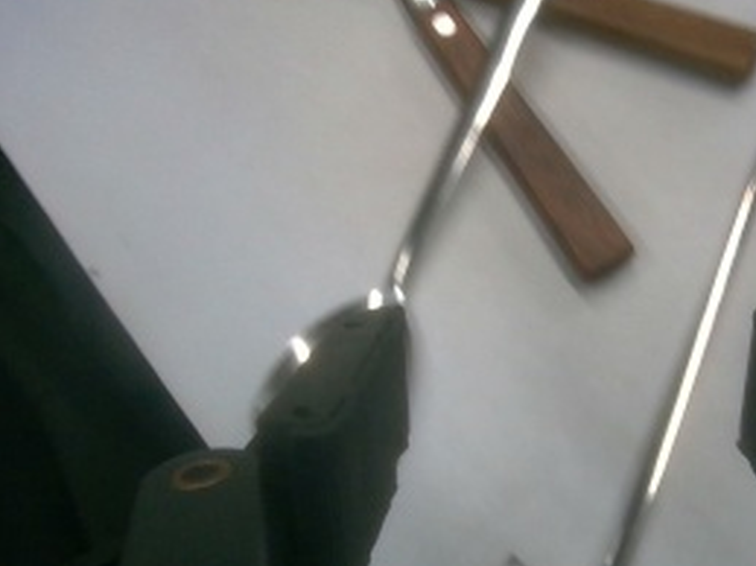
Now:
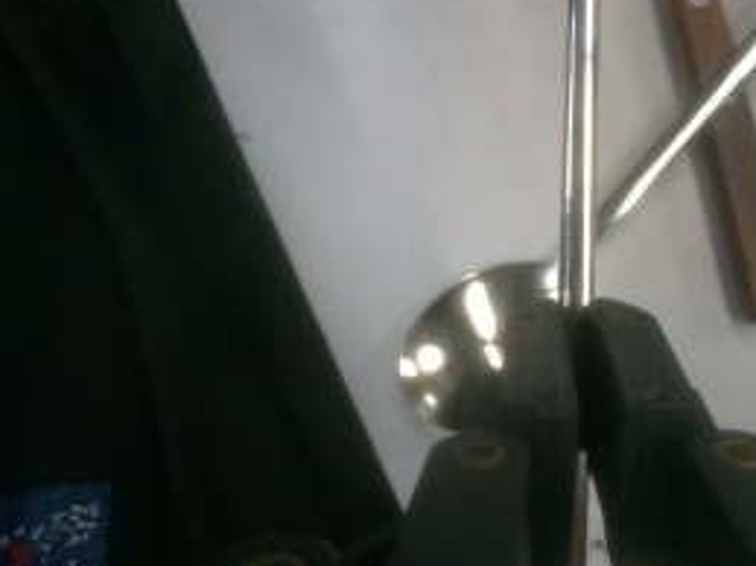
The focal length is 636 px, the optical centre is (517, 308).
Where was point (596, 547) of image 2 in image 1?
[512, 564]
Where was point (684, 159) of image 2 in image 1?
[484, 160]
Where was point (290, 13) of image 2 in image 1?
[116, 159]
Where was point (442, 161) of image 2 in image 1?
[267, 235]
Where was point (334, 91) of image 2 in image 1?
[162, 208]
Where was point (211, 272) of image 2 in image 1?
[131, 421]
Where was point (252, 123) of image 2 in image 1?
[98, 257]
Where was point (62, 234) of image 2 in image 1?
out of view
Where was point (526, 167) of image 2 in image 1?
[343, 216]
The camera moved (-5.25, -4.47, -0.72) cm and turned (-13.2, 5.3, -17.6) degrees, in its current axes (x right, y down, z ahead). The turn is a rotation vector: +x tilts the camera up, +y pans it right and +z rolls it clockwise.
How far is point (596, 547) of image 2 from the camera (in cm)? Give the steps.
Match in image 1: (512, 564)
Lens distortion: small
Corrected for the turn = (512, 564) rotated by (13.2, -5.3, 17.6) degrees = (404, 388)
Parallax in x = 404 - 596 = -192 px
Pixels from centre = 404 - 517 = -113 px
Depth = (focal length * move right - pixels from centre * move ahead) / parallax = (636 * (-5.25) - (-113) * (-0.72)) / (-192) = (-3339 - 81.36) / (-192) = -3420.36 / (-192) = 17.8 cm
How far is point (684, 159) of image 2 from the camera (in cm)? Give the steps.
Match in image 1: (484, 160)
Lens distortion: small
Corrected for the turn = (484, 160) rotated by (13.2, -5.3, 17.6) degrees = (494, -18)
Parallax in x = 494 - 684 = -190 px
Pixels from centre = 494 - 517 = -23 px
Depth = (focal length * move right - pixels from centre * move ahead) / parallax = (636 * (-5.25) - (-23) * (-0.72)) / (-190) = (-3339 - 16.56) / (-190) = -3355.56 / (-190) = 17.7 cm
